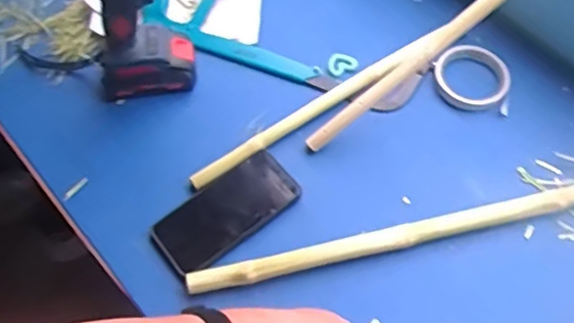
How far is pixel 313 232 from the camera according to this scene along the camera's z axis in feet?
2.25

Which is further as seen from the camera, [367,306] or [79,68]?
[79,68]

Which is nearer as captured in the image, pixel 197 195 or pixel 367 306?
pixel 367 306

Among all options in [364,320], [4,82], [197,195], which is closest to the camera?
[364,320]

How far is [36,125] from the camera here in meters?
0.79

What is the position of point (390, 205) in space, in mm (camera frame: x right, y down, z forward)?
(120, 52, 702)

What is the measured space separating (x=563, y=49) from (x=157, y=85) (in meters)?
0.53

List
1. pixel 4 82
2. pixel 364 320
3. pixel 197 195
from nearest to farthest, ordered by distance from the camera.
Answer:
pixel 364 320 < pixel 197 195 < pixel 4 82

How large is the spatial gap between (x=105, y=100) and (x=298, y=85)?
25.0cm

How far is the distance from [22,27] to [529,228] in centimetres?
69.1

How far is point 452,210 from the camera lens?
691mm

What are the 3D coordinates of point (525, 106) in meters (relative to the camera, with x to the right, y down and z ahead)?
(0.297, -0.068, 0.753)

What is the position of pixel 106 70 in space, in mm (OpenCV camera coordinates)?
(-220, -112, 740)

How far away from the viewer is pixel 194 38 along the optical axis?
0.79 m

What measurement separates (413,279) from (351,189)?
0.428ft

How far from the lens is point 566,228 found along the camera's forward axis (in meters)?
0.67

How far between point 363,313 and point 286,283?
8.6cm

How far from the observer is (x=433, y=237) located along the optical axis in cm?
66.1

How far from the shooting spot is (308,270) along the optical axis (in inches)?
25.57

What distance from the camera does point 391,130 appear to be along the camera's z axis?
74.5cm

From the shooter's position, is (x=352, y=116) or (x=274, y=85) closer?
(x=352, y=116)

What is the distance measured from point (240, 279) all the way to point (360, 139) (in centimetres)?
23.0

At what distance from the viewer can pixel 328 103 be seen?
0.75 meters
